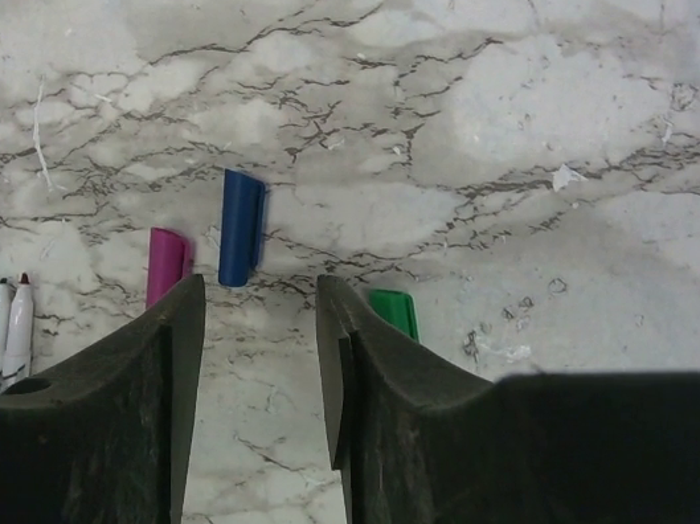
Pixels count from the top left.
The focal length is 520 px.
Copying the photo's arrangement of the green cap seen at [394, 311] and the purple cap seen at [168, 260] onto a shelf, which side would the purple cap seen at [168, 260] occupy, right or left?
Left.

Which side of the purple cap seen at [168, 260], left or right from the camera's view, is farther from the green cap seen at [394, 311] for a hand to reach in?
Left.

